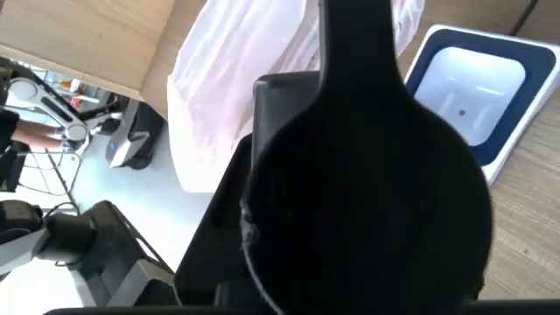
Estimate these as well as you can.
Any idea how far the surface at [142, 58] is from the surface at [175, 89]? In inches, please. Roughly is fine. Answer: 16 inches.
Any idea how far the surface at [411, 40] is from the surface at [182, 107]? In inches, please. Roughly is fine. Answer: 10 inches.
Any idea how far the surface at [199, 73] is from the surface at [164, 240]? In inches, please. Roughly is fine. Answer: 62 inches.
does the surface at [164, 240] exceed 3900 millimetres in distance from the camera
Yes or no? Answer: No.
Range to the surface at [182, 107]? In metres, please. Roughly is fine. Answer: 0.32 metres.
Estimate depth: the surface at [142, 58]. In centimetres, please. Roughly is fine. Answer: 63 centimetres.
